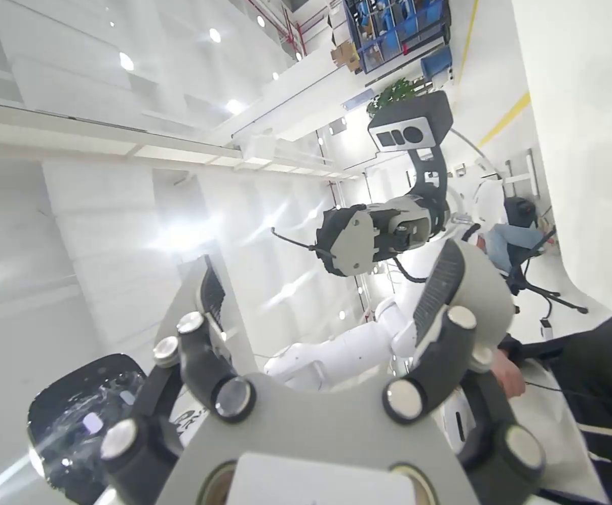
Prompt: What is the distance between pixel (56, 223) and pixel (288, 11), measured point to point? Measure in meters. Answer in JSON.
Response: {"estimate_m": 7.00}

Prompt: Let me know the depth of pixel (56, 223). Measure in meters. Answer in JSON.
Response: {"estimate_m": 3.70}

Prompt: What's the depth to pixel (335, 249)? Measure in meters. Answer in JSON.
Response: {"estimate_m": 0.19}

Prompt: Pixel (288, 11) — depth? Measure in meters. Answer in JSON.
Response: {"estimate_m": 5.58}

